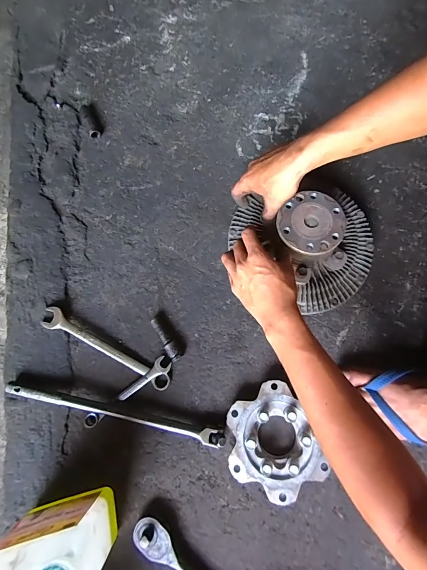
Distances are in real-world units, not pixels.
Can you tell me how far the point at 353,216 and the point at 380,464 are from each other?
360 mm

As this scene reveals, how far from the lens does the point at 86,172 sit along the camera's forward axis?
598 millimetres

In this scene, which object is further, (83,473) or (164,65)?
(164,65)

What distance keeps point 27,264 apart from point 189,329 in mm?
322

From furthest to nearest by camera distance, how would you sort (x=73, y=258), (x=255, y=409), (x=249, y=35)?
1. (x=249, y=35)
2. (x=73, y=258)
3. (x=255, y=409)

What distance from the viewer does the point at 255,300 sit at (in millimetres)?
387

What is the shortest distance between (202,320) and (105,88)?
22.21 inches

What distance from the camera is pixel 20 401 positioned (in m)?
0.51

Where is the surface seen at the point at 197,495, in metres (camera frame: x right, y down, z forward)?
(-0.022, 0.316, 0.483)

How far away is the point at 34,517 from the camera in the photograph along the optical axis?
0.44m

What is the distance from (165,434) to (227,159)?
514mm

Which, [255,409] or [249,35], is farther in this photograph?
[249,35]

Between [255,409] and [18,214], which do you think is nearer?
[255,409]

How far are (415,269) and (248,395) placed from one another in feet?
1.21

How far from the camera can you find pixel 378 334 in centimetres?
49.3

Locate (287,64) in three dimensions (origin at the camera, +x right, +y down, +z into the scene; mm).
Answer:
(168, -501, 610)

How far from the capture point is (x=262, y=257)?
37.9cm

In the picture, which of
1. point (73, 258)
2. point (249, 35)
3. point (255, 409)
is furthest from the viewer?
point (249, 35)

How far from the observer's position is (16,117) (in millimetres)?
610

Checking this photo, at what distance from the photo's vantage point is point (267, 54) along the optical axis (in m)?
0.62

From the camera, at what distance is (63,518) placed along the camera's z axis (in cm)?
41.0

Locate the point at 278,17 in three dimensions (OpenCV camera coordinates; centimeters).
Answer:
(15.5, -63.9, 63.2)

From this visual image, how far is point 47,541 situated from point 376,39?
1035 mm
